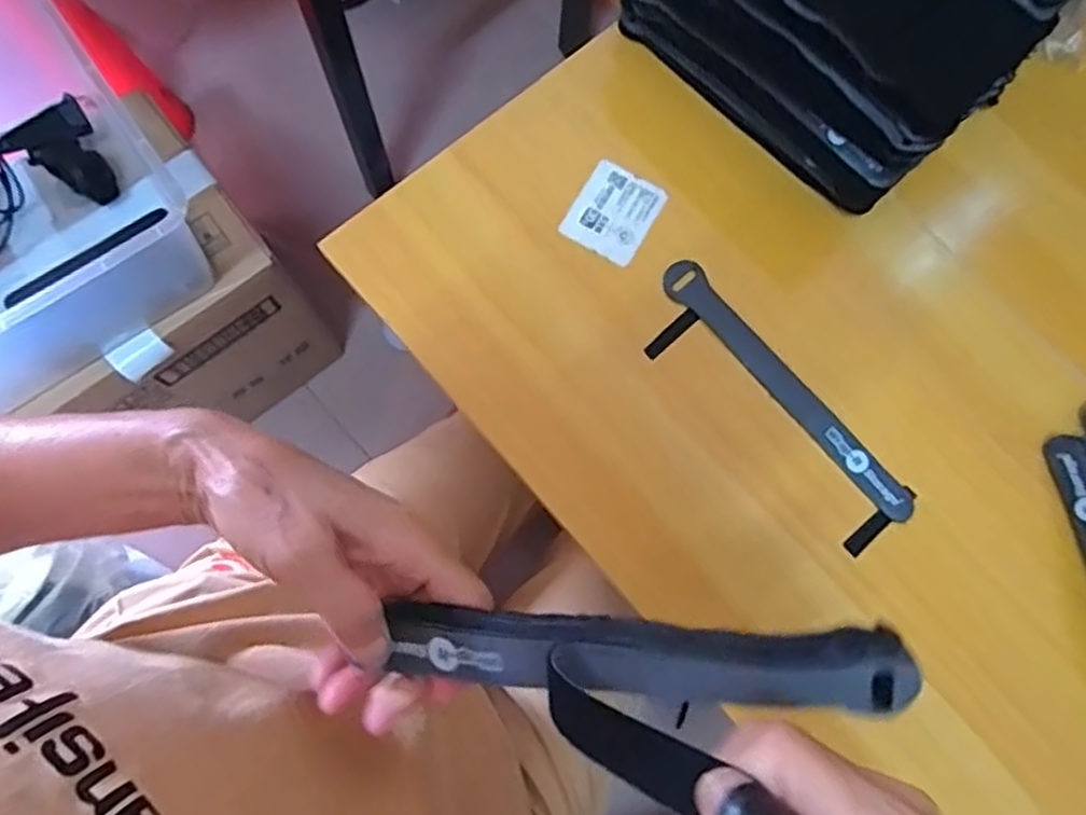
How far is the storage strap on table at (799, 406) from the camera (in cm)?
43.9
